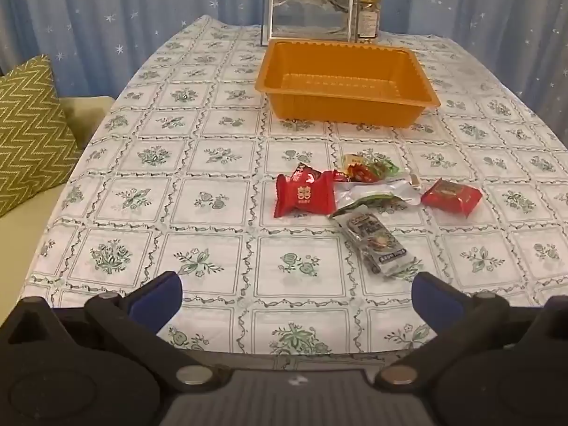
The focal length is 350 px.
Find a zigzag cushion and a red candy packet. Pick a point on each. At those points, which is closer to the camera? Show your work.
Zigzag cushion: at (16, 141), depth ≈ 74.5 cm
Red candy packet: at (308, 190), depth ≈ 37.2 cm
Comparison: 37.2 < 74.5
Closer to the camera: red candy packet
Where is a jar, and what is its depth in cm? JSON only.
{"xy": [368, 29], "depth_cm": 78.2}
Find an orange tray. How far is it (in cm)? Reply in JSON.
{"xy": [308, 80], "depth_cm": 63.0}
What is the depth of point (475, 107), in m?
0.592
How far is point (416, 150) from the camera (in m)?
0.484
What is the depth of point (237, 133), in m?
0.501
